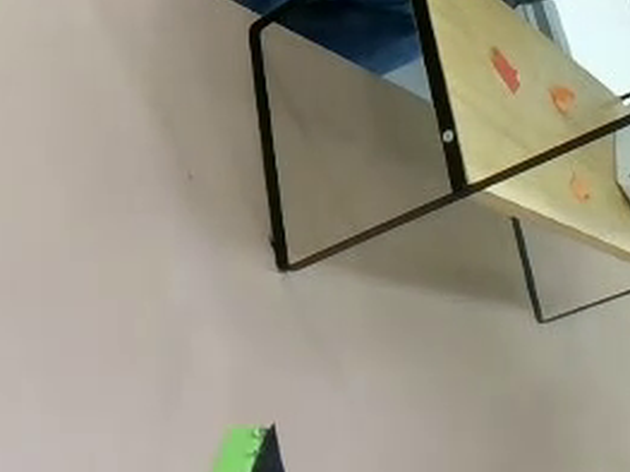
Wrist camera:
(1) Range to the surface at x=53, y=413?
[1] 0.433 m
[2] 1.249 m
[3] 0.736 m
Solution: 1
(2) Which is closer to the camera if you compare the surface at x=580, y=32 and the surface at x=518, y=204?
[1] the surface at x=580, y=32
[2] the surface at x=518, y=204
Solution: 2
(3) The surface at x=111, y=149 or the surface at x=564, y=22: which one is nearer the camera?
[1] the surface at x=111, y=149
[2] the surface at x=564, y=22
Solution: 1
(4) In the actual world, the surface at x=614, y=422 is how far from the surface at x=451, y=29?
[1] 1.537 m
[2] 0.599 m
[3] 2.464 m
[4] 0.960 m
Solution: 2
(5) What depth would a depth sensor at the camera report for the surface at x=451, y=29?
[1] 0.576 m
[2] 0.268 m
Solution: 1
